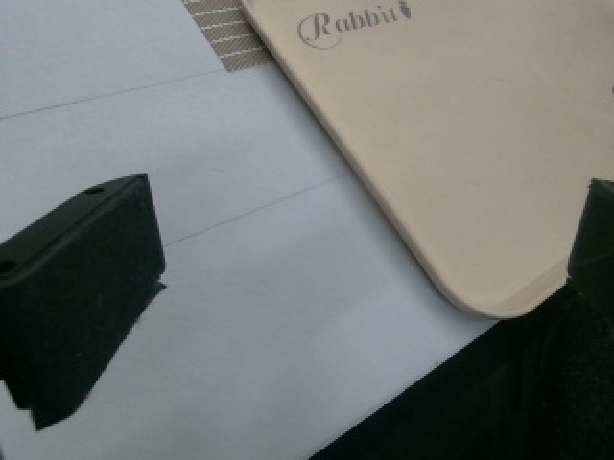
more remote of the spot at pixel x=524, y=104 and the spot at pixel x=382, y=336: the spot at pixel x=524, y=104
measured depth of the spot at pixel x=520, y=177: 9.5 in
farther target (the spot at pixel x=152, y=171, the spot at pixel x=486, y=89): the spot at pixel x=486, y=89
the spot at pixel x=369, y=133 vs the spot at pixel x=252, y=244 farther: the spot at pixel x=369, y=133
